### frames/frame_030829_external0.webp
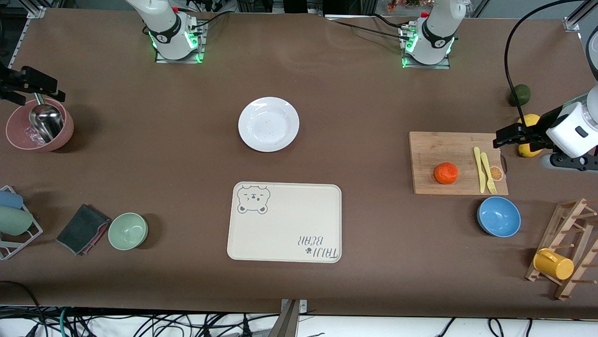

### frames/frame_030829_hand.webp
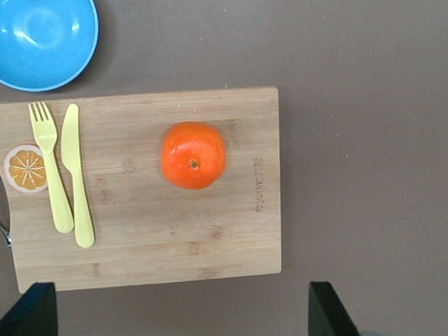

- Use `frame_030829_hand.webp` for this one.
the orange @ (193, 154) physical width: 7.0 cm
